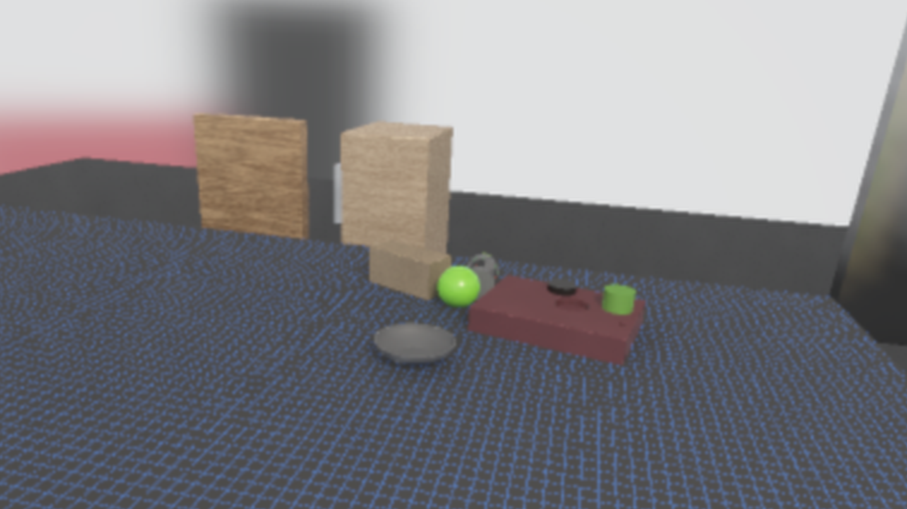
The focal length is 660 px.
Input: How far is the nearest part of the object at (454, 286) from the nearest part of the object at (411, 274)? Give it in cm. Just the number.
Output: 1.5
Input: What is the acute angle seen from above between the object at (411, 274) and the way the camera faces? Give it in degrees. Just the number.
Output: 55
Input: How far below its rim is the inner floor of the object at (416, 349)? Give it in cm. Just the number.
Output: 2.0
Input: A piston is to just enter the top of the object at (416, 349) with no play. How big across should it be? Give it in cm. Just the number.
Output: 8.9
